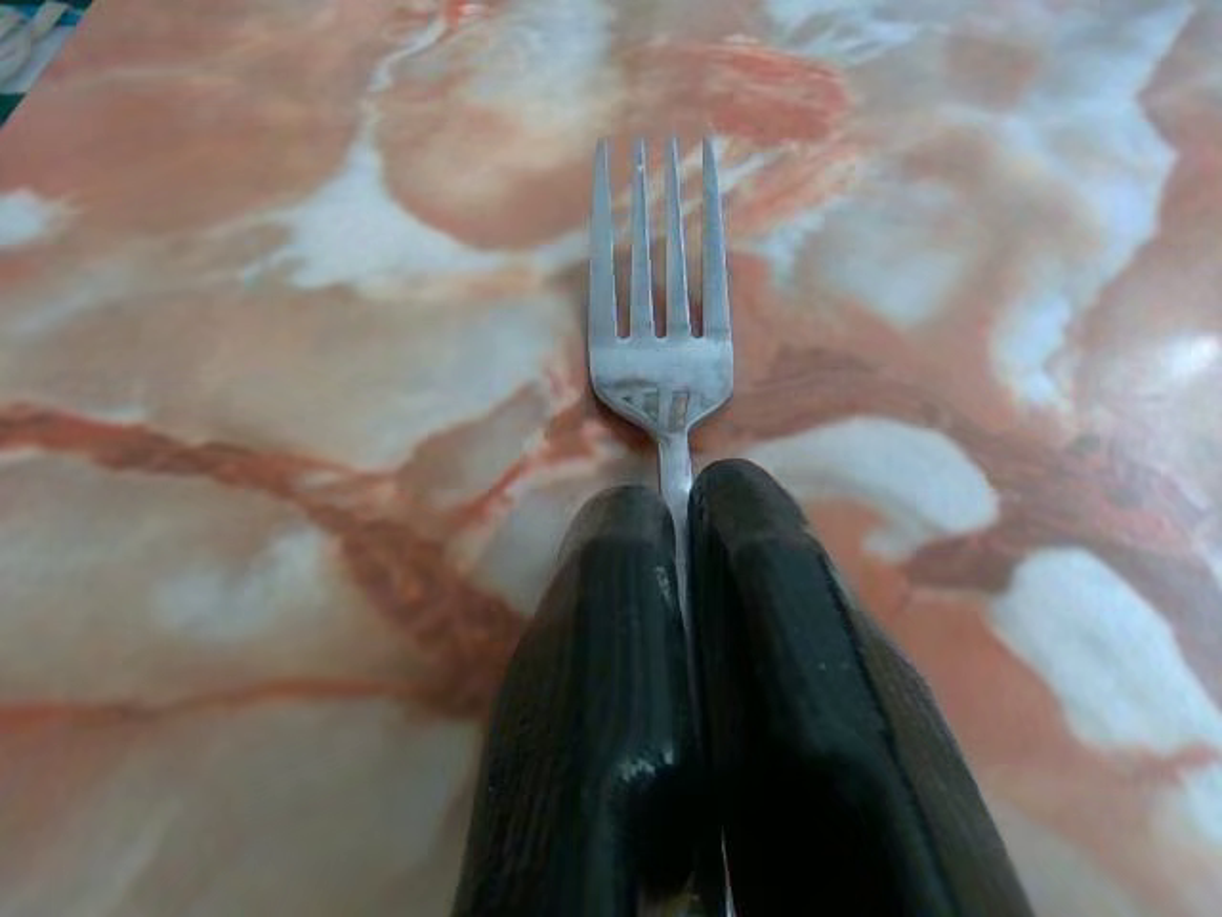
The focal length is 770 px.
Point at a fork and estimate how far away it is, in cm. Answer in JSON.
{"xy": [663, 383], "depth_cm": 12.6}
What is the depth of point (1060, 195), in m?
0.157
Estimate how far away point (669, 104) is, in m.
0.174
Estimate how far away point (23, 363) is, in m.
0.130
